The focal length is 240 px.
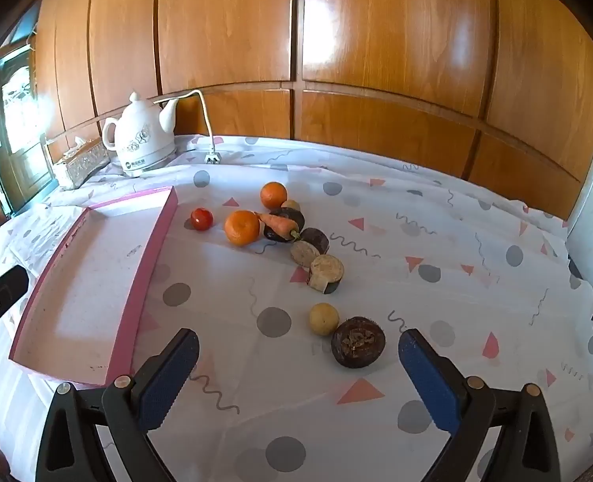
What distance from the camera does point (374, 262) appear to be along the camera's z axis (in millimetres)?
270

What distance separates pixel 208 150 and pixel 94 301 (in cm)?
43.6

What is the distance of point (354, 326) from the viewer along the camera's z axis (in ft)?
0.60

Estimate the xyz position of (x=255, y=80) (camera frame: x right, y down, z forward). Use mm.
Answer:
(-89, -348, 437)

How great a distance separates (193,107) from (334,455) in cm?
68.4

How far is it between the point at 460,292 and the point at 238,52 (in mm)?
587

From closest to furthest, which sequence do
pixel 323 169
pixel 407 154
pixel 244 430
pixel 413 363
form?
pixel 413 363 < pixel 244 430 < pixel 323 169 < pixel 407 154

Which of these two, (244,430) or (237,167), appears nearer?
(244,430)

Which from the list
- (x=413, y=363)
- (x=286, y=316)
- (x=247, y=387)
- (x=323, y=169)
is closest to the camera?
(x=413, y=363)

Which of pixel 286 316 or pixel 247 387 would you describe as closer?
pixel 247 387

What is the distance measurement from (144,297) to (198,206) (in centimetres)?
17.1

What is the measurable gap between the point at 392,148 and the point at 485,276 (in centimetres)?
31.2

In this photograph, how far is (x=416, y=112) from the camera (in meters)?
0.39

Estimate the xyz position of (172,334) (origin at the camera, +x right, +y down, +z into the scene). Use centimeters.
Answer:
(-11.1, 8.2, 18.6)

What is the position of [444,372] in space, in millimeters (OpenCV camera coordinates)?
(52, 45, 65)

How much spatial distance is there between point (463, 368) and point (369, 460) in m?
0.12

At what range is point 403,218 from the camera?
341mm

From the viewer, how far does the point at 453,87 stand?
32.2cm

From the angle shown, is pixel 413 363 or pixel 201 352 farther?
pixel 201 352

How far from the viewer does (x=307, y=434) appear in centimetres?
13.0

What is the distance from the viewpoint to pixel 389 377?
0.540 ft

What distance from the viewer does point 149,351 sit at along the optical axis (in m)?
0.17

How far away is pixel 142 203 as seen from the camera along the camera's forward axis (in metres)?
0.34
